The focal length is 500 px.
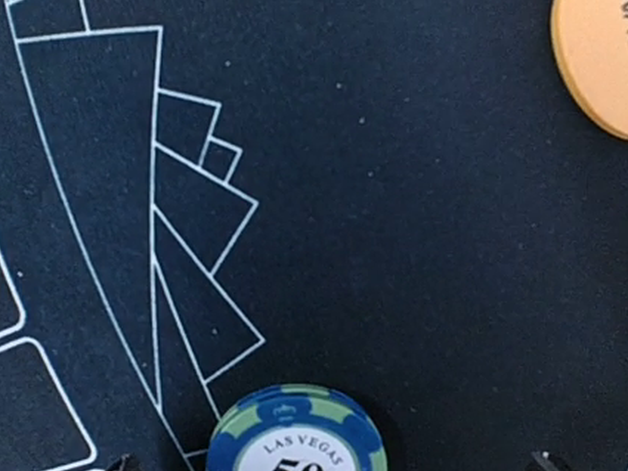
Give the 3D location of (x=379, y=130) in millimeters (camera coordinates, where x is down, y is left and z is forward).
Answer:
(-22, -13, 101)

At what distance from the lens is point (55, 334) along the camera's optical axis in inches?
3.92

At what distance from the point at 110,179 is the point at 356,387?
0.069 metres

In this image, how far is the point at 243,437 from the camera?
9.8 centimetres

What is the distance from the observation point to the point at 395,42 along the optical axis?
0.100m

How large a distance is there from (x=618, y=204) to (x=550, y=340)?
38 millimetres

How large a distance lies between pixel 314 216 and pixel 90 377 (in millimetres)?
61

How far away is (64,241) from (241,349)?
1.75 inches

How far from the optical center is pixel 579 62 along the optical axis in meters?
0.100

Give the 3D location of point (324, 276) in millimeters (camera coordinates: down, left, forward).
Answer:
(9, -2, 103)

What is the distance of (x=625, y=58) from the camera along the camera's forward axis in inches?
3.96

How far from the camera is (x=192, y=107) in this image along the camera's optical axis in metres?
0.098

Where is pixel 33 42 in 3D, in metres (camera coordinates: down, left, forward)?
(-0.042, 0.062, 0.093)

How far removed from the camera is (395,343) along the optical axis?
10.6 cm

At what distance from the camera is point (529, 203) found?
10.6 cm

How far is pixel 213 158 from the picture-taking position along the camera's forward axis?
0.099m

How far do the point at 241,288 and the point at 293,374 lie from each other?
22mm

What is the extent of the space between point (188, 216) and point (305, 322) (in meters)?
0.033
